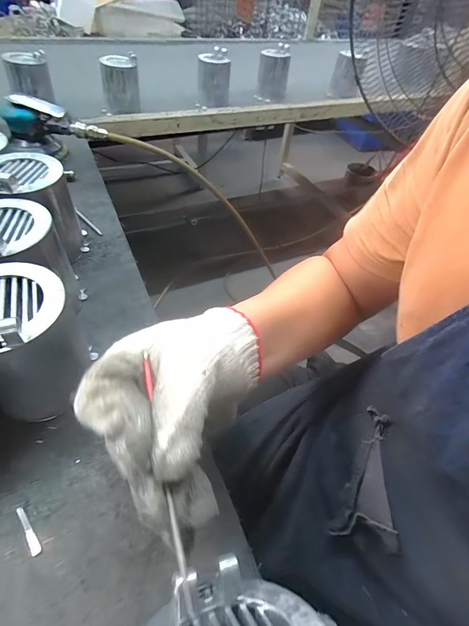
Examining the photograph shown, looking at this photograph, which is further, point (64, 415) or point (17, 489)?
point (64, 415)

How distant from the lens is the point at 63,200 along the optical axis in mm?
371

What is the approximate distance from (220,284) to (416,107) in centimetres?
91.4

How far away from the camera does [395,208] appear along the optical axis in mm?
297

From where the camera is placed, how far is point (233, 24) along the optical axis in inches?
67.13

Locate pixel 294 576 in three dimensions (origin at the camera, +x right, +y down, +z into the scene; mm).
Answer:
(63, 281, 361)

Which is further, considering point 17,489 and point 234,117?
point 234,117

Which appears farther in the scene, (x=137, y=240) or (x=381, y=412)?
(x=137, y=240)

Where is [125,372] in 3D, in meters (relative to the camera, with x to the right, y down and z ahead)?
(-0.064, 0.035, 0.190)

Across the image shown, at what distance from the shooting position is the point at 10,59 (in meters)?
0.60

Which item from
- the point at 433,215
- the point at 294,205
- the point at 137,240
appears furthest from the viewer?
the point at 294,205

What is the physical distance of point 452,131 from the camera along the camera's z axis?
241 millimetres

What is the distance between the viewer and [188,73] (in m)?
1.22

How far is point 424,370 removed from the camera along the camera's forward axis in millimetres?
248

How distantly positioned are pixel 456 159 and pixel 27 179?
15.39 inches

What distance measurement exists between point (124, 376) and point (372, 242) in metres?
0.26

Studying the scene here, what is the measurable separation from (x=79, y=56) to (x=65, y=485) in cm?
115.2

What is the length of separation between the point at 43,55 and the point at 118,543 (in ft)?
2.74

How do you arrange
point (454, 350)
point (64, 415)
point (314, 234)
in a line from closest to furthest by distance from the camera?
1. point (454, 350)
2. point (64, 415)
3. point (314, 234)

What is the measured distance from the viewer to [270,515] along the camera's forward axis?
410 millimetres

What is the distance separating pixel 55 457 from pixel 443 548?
322mm

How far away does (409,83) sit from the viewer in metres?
0.97

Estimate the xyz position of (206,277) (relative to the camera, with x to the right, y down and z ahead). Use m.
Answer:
(-0.127, -0.157, 1.431)
